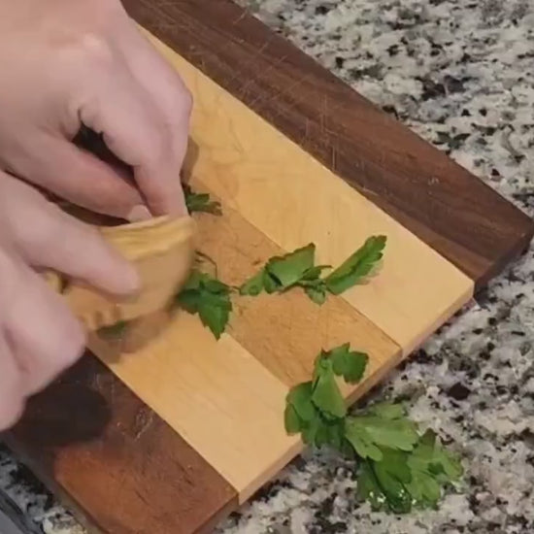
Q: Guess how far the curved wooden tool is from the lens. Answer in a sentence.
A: The curved wooden tool is at a depth of 91.3 cm.
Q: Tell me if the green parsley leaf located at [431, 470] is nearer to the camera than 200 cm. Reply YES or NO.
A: YES
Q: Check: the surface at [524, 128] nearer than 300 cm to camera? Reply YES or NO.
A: YES
